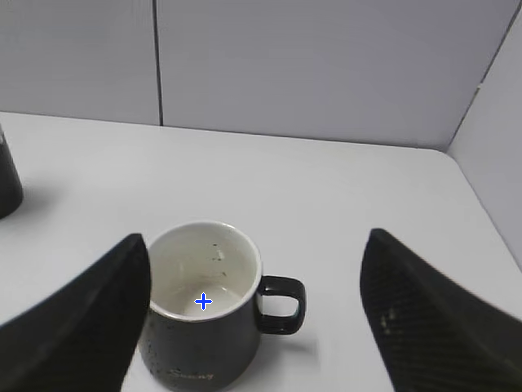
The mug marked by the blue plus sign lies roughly 0.227m from the fingertips.
